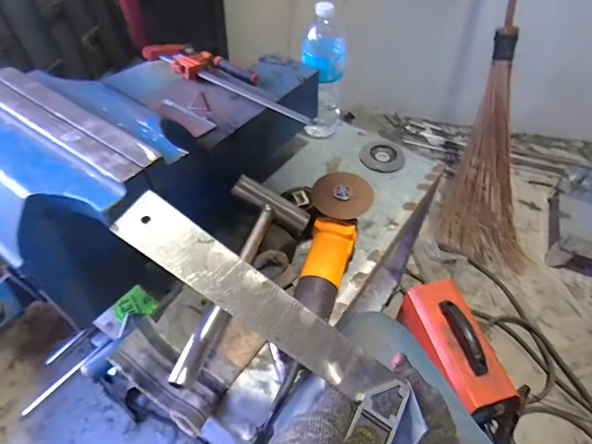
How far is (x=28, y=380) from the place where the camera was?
104.2 centimetres

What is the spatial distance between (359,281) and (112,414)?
0.75 metres

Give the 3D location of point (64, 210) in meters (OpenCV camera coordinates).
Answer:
(-0.227, -0.011, 0.409)

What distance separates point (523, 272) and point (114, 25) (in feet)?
5.89

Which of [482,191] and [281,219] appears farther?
[482,191]

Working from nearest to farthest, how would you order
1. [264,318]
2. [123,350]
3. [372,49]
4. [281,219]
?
1. [264,318]
2. [123,350]
3. [281,219]
4. [372,49]

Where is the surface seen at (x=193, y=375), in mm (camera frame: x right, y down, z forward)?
(-108, 164, 428)

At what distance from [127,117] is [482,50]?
1460mm

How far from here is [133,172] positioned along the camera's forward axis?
1.209 ft

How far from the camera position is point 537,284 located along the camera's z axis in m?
1.20

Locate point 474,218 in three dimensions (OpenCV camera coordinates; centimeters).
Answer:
(66.2, -1.2, 138.0)

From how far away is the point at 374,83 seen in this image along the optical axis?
77.57 inches

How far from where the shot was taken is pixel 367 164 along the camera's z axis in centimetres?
77.0

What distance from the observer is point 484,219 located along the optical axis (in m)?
1.37

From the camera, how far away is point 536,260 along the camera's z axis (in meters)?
1.28

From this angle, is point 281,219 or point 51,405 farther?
point 51,405

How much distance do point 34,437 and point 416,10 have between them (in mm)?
1833

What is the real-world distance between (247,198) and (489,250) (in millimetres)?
1046

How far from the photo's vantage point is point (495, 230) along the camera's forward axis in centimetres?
131.1

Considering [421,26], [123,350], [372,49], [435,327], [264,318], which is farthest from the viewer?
[372,49]

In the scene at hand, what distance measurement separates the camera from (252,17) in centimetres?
152.6

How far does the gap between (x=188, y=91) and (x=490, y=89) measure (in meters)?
1.00
